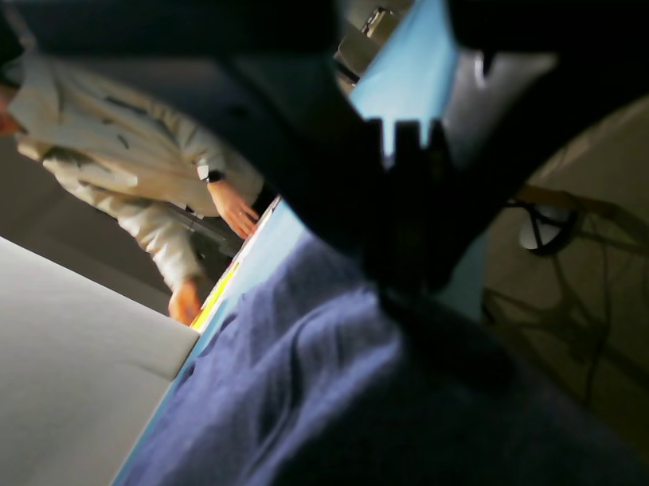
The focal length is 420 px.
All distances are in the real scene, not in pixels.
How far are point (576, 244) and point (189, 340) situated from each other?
92.3 cm

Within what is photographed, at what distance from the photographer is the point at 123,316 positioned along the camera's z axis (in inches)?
32.92

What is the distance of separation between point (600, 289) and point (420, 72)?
0.817m

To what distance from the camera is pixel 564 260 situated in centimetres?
103.3

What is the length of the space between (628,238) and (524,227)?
0.372m

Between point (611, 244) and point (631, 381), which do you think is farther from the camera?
point (611, 244)

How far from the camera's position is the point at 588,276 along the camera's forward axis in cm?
93.6

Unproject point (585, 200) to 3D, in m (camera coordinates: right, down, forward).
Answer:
(0.705, -0.115, 1.075)

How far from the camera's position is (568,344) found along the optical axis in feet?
2.910

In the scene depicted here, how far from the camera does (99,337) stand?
80.5 centimetres

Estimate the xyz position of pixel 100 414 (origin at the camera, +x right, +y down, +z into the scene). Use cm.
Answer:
(-34.3, 26.8, 75.5)

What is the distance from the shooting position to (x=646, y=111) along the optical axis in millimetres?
1070

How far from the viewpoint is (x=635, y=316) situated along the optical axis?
777 mm

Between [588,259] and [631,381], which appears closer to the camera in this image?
[631,381]

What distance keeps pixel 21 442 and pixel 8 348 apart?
14.1cm

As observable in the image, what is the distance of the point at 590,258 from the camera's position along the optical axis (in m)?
0.958

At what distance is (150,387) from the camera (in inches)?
31.55

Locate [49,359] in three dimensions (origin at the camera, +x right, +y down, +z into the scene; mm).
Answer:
(-420, 181, 762)

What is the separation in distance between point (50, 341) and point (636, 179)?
4.097 ft

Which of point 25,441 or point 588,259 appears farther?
point 588,259

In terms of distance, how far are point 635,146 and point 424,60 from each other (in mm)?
1016
